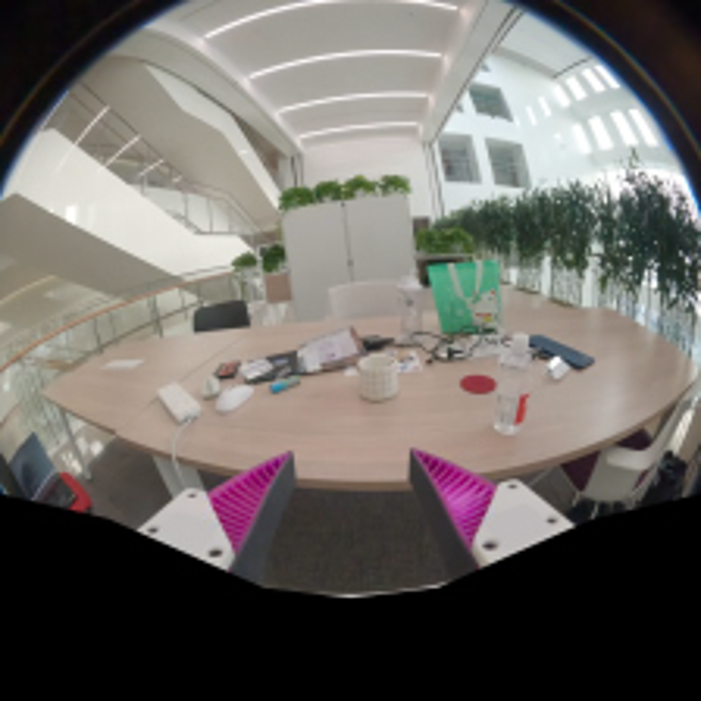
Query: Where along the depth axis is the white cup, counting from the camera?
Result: 56.6 cm
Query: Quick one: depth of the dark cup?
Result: Not visible
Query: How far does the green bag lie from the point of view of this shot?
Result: 87.1 cm
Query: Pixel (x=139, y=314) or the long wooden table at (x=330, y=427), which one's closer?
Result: The long wooden table at (x=330, y=427)
